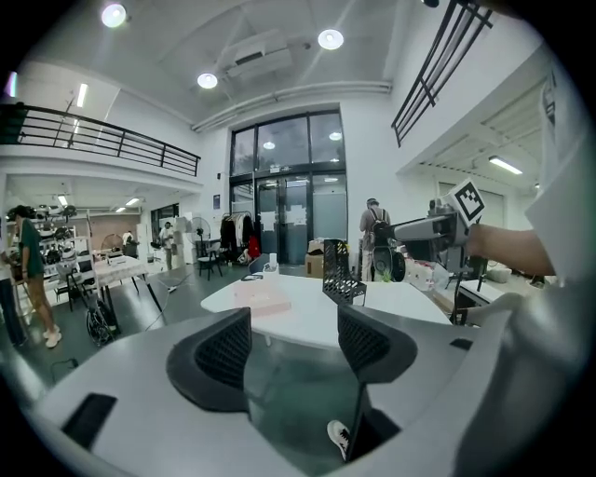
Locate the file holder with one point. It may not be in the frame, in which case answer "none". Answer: (342, 277)
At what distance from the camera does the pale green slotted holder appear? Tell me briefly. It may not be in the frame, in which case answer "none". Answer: none
